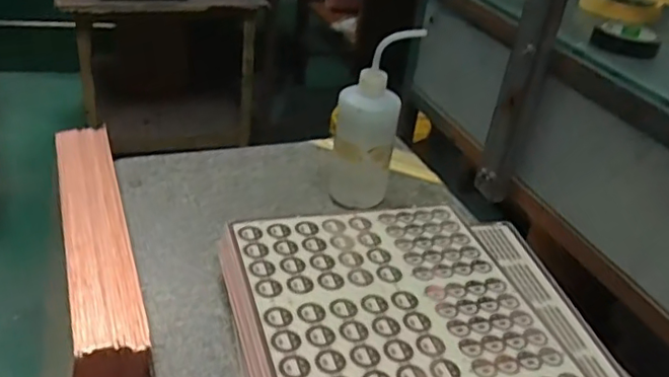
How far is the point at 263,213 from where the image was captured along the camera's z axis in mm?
738

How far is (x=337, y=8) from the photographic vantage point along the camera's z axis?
2656 mm

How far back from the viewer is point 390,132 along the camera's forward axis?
71.9 centimetres

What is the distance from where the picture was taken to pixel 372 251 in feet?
2.042

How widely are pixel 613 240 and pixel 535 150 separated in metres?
0.133

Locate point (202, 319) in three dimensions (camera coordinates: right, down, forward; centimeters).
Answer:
(-12.4, 12.3, 58.3)

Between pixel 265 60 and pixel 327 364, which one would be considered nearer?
pixel 327 364

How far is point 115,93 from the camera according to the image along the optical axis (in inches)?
73.83

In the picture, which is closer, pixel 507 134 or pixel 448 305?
pixel 448 305

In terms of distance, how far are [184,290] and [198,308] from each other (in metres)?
0.028

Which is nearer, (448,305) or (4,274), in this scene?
(448,305)

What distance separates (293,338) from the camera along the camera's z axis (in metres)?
0.509

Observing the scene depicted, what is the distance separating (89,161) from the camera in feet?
2.439

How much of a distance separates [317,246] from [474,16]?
0.344m

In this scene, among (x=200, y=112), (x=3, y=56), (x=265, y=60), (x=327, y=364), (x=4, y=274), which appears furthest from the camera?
(x=3, y=56)

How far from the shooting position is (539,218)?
0.679 metres

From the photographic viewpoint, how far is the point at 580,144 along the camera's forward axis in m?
0.615

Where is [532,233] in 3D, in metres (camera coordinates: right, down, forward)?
(0.219, 0.050, 0.690)

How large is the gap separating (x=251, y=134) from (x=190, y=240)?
95.5cm

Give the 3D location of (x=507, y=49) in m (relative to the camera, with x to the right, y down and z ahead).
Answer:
(0.190, -0.153, 0.687)

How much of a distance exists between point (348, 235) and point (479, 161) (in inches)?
8.73

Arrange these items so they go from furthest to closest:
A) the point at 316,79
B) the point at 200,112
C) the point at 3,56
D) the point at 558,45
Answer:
the point at 3,56 > the point at 316,79 > the point at 200,112 > the point at 558,45

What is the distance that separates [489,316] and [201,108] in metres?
1.385
